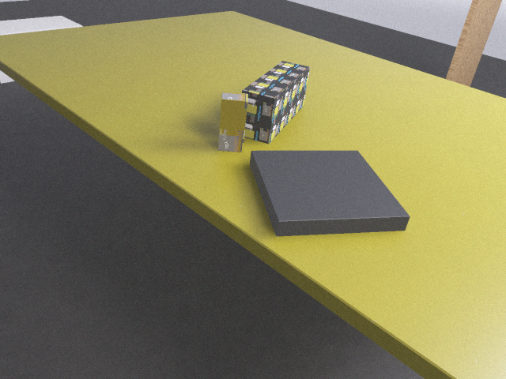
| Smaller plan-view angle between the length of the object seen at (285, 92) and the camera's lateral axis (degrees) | 67 |
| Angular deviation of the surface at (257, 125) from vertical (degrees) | 0 |
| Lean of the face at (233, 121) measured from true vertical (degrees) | 0 |
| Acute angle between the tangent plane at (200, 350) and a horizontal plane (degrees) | 0 |
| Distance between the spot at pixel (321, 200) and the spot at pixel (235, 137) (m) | 0.23 |
